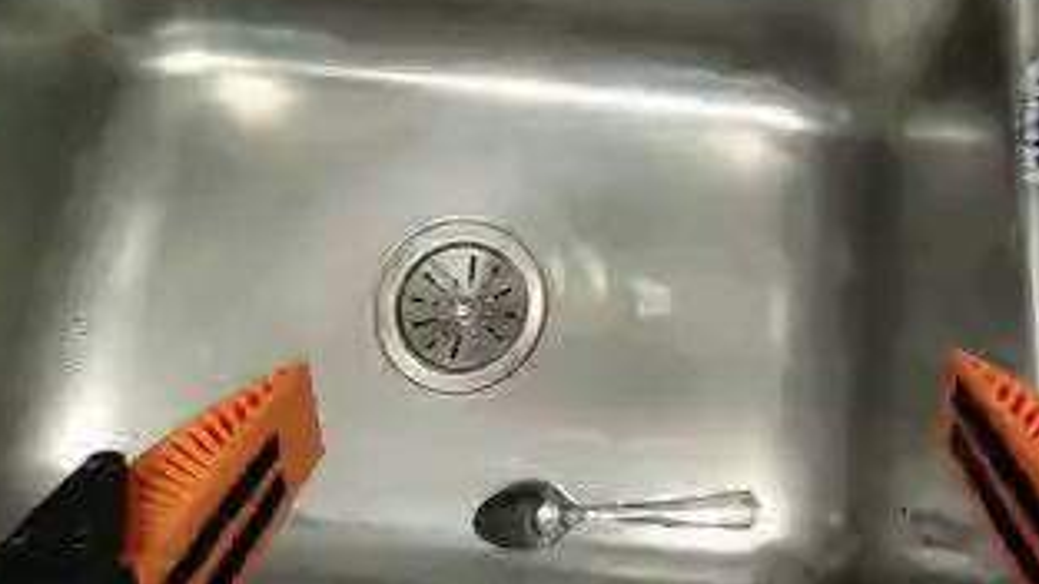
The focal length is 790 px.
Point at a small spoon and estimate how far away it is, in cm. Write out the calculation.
Location: (529, 512)
Edges: (476, 515), (755, 515)
Apparent span = 755 − 476 = 279 px
True span ≈ 16.9 cm
Distance = focal length × true span / apparent span = 790 × 16.9 / 279 = 47.9 cm
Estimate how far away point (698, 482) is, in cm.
48.6
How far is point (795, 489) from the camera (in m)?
0.478
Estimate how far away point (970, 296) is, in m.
0.372
